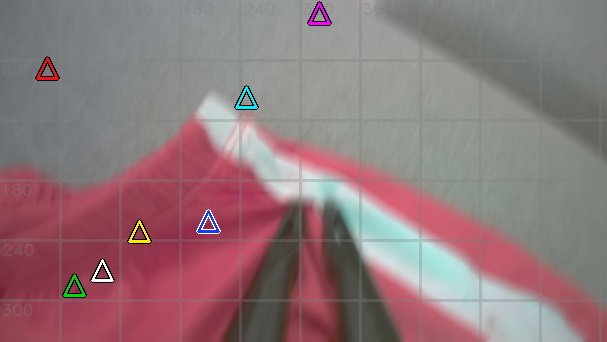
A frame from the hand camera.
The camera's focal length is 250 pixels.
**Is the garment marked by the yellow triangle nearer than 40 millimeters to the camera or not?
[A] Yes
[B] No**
[B]

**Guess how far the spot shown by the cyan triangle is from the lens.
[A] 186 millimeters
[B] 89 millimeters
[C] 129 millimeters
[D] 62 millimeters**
[C]

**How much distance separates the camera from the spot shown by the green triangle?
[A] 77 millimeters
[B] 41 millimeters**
[A]

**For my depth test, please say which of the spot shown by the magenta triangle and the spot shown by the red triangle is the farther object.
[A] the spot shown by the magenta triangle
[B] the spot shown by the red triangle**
[A]

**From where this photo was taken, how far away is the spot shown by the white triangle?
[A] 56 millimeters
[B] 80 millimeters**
[B]

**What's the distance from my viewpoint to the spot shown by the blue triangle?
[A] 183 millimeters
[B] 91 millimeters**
[B]

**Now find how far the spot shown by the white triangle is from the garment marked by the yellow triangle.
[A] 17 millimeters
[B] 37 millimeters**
[A]

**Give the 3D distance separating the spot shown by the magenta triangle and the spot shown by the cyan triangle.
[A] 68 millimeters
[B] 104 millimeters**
[B]

